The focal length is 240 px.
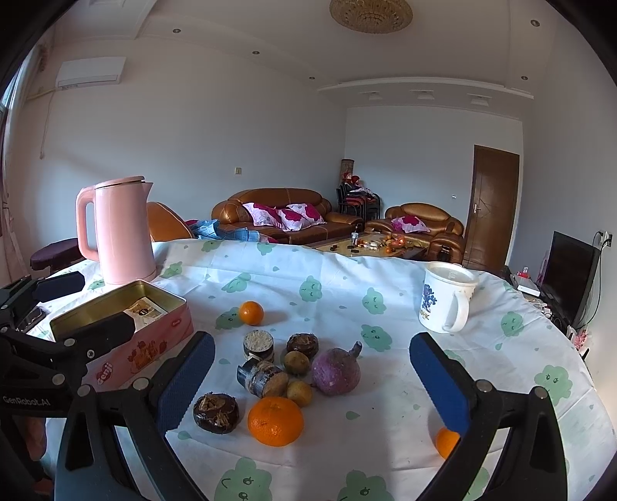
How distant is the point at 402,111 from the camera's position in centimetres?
359.1

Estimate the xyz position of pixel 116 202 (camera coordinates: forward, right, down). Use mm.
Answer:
(333, -378, -122)

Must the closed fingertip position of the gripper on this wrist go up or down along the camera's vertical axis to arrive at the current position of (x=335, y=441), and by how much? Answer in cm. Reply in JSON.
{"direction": "down", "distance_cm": 11.9}

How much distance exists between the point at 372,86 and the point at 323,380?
4.29 m

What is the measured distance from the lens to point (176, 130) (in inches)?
79.06

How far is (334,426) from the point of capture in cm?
18.2

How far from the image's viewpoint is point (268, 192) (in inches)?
119.93

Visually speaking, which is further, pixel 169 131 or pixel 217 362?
pixel 169 131

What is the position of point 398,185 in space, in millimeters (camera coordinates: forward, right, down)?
(4011, 1628, -1482)

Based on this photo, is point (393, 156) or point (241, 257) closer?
point (241, 257)

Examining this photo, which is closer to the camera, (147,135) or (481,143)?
(147,135)

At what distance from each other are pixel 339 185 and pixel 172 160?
326.8 cm

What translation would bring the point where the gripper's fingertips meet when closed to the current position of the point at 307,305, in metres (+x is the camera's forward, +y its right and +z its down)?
(0.273, -0.008, 0.031)

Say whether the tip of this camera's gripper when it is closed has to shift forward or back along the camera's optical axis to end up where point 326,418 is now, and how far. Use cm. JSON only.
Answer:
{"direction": "forward", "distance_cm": 6.2}

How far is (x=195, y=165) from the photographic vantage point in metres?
2.34

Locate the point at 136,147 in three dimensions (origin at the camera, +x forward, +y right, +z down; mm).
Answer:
(1711, -1794, -1218)

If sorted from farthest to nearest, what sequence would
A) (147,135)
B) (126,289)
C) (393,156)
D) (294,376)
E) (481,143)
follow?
1. (393,156)
2. (481,143)
3. (147,135)
4. (126,289)
5. (294,376)

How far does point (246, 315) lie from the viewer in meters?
0.33

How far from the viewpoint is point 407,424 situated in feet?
0.59

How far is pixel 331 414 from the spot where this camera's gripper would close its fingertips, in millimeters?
129

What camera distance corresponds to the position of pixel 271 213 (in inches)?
103.38

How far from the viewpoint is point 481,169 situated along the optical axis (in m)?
3.05

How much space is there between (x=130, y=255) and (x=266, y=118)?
328.8cm

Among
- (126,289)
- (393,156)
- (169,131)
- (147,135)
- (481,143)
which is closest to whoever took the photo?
(126,289)

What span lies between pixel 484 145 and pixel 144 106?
492.8 cm

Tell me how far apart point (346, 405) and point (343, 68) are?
399.2 cm

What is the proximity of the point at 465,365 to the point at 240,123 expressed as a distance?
3.29 meters
